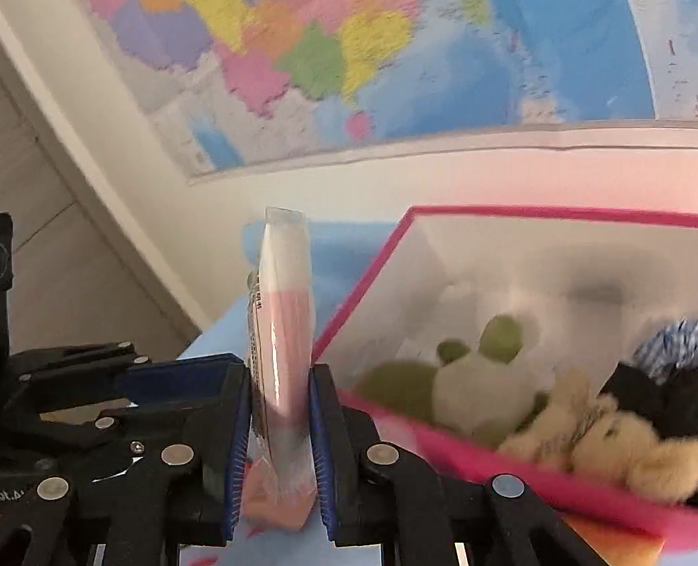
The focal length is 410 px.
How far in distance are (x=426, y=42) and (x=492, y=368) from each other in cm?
23.3

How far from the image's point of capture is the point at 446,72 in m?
0.279

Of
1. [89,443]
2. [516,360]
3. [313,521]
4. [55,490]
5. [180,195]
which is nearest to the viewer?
[55,490]

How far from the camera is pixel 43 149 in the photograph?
1064 mm

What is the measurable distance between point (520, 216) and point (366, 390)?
0.543 feet

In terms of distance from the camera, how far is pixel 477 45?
24.6 centimetres

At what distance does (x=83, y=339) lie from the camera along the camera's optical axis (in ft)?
4.055

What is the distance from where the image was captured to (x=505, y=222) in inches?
11.62

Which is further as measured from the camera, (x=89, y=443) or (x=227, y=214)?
(x=227, y=214)

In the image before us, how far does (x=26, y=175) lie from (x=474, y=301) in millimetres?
1420

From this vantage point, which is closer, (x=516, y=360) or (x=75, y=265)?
(x=516, y=360)

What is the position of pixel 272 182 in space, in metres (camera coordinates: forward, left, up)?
(0.558, 0.105, 0.142)

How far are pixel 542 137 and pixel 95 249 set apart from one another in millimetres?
1419

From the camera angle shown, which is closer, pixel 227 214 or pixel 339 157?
pixel 339 157

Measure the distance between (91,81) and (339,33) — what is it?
2.487ft

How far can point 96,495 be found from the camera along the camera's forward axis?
0.200 ft

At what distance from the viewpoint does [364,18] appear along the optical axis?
0.281 m

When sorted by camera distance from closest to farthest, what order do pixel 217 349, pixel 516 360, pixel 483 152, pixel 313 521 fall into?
1. pixel 516 360
2. pixel 313 521
3. pixel 483 152
4. pixel 217 349

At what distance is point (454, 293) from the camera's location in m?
0.385

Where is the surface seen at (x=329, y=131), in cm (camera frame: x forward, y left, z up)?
(41.1, 1.7, 15.9)

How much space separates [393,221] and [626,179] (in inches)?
10.25

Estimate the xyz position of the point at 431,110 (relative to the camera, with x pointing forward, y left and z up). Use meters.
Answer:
(0.315, -0.072, 0.141)

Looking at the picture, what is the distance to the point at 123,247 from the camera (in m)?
1.312
